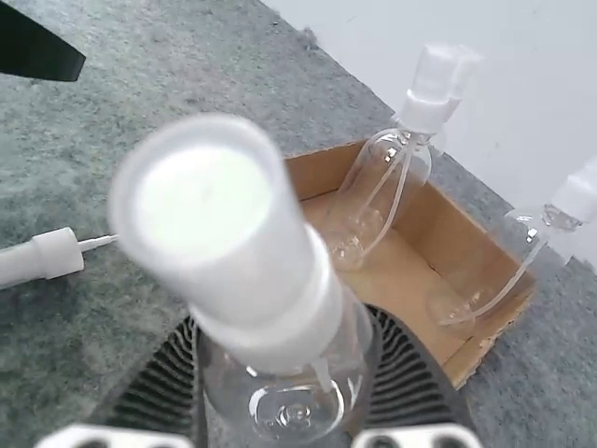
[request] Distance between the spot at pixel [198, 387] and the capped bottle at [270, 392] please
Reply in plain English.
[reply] The real-world distance between the spot at pixel [198, 387] and the capped bottle at [270, 392] is approximately 0.019 metres.
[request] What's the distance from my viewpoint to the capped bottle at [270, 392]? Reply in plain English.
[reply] The capped bottle at [270, 392] is at a depth of 0.103 metres.
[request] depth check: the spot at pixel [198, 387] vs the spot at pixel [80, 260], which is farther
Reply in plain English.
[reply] In terms of distance to the camera, between the spot at pixel [198, 387] and the spot at pixel [80, 260] the larger belongs to the spot at pixel [80, 260].
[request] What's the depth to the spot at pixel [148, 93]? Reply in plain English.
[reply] The distance from the camera to the spot at pixel [148, 93] is 0.332 metres.
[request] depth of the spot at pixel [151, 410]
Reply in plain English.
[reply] From the viewpoint of this photo, the spot at pixel [151, 410] is 0.084 metres away.
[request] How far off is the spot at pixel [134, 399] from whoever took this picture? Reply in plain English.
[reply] Relative to the camera, the spot at pixel [134, 399] sits at a depth of 0.085 metres.
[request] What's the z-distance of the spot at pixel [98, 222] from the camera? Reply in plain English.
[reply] In this image, the depth of the spot at pixel [98, 222] is roughly 0.244 metres.
